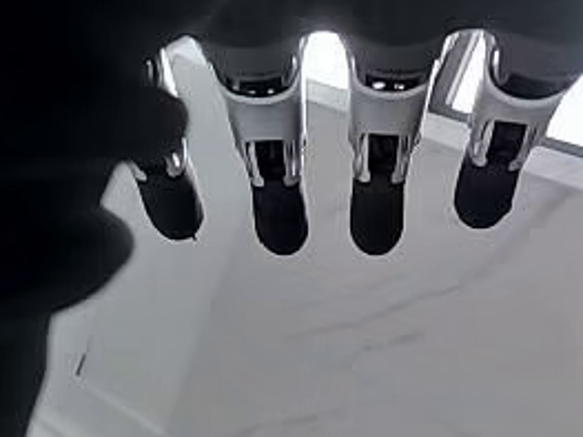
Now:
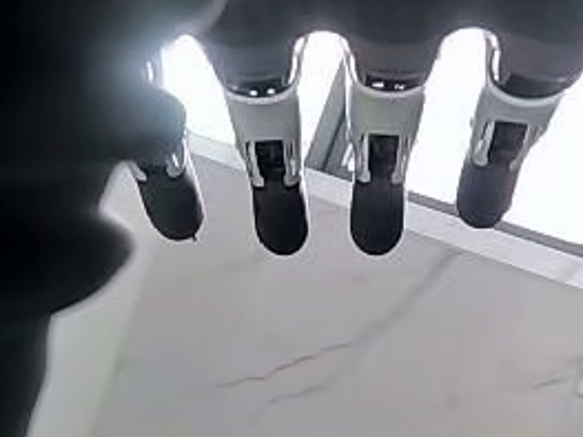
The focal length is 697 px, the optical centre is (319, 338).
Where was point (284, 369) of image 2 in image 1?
[380, 312]
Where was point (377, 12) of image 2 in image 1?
on the gripper
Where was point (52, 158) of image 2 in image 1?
on the gripper
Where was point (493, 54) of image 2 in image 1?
on the gripper
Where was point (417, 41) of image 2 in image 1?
on the gripper
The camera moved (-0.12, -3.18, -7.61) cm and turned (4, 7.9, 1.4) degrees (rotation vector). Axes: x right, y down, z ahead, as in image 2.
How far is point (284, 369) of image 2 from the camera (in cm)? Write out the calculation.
Match in image 1: (380, 312)
Lens distortion: small
Corrected for the turn = (380, 312) rotated by (-4, -7.9, -1.4) degrees = (284, 360)
Shift in y = 360 - 369 = -9 px, too small to triangulate
Depth ≈ 243.1 cm
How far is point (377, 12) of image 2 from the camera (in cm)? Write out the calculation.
Match in image 1: it moves with the camera, so can't triangulate
Depth ≈ 6.8 cm
